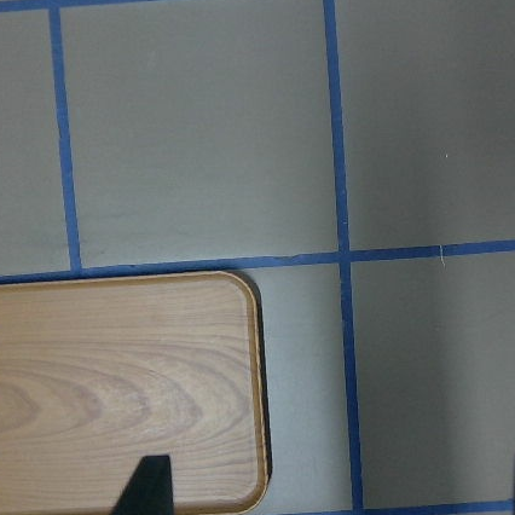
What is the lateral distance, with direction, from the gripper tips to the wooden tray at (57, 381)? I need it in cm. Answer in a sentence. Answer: The lateral move that lines the hand up with the wooden tray at (57, 381) is 23.1 cm to the left.
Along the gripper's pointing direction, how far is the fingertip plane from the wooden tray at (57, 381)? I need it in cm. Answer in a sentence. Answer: Along the tool axis, the wooden tray at (57, 381) sits beyond the tool tip by 34.5 cm.
